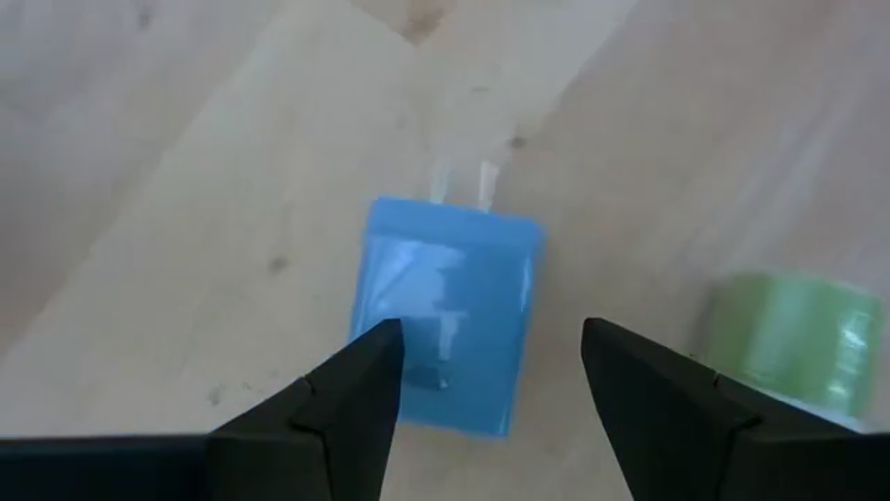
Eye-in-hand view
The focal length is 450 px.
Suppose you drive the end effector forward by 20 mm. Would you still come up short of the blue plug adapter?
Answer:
No
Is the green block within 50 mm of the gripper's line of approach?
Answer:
No
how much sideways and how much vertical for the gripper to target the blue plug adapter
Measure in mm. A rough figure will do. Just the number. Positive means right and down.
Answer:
[-11, -1]
